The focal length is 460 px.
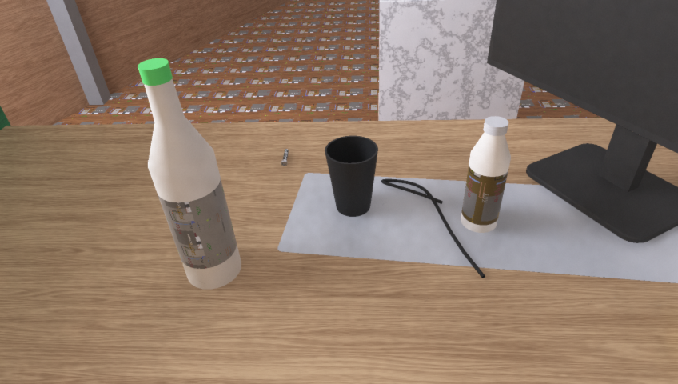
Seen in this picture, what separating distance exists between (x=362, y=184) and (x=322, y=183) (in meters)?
0.134

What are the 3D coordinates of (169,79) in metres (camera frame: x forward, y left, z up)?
(0.477, 0.175, 0.116)

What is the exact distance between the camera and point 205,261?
0.593 m

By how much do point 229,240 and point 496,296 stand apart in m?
0.352

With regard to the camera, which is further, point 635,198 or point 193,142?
point 635,198

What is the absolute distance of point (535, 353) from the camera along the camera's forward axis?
52.7cm

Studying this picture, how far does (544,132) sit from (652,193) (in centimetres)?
23.3

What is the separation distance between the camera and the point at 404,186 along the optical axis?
78.7 centimetres

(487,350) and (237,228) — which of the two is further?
(237,228)

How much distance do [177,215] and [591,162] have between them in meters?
0.683

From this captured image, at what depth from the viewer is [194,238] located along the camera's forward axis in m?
0.569

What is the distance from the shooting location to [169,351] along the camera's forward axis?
55.1cm

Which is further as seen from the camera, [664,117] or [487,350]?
[664,117]

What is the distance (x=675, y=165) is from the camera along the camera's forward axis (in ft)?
2.628

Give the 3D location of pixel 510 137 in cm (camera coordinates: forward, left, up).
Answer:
(89.8, -33.3, 10.6)

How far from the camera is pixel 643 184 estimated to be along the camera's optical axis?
0.746 metres

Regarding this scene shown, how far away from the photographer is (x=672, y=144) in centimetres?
63.7
